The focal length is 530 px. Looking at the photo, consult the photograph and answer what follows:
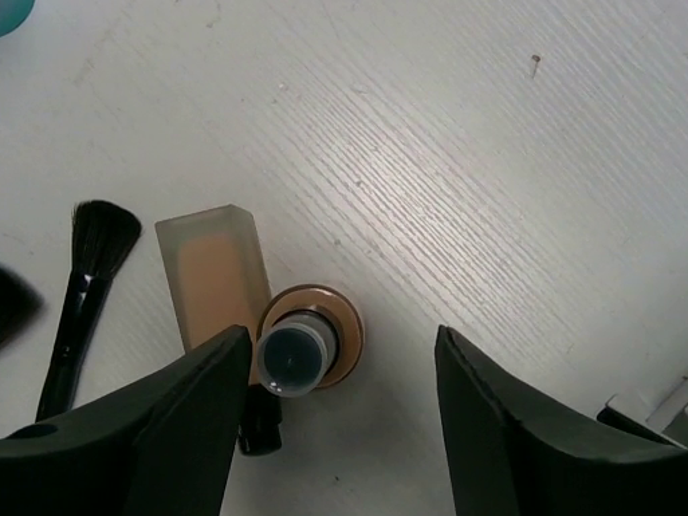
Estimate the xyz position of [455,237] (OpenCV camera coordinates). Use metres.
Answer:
(0.048, -0.009, 0.224)

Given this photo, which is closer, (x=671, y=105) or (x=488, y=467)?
(x=488, y=467)

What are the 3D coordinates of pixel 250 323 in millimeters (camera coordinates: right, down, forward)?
(-35, 25, 198)

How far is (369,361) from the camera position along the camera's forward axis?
0.225m

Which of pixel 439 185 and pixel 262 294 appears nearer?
pixel 262 294

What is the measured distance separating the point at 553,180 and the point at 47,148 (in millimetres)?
220

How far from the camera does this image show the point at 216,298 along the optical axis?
196 mm

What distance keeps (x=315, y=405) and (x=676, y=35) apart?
0.222m

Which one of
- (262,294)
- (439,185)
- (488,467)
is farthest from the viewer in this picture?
(439,185)

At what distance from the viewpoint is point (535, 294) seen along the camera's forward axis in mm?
221

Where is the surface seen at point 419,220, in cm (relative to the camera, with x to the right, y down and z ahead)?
(3.2, -1.6, 22.5)

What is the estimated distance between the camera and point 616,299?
0.720 feet

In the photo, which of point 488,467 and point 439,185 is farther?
point 439,185

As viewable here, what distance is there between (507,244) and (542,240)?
0.015 meters

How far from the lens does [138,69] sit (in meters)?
0.234

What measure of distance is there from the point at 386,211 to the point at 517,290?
0.214ft

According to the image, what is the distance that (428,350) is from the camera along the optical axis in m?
0.223

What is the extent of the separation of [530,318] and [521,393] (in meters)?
0.135

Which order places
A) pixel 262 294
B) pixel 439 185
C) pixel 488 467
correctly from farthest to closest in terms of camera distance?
pixel 439 185, pixel 262 294, pixel 488 467

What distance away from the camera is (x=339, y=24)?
0.229 m

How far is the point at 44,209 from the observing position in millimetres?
234

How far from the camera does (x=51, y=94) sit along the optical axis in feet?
0.772

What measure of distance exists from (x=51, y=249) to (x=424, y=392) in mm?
174
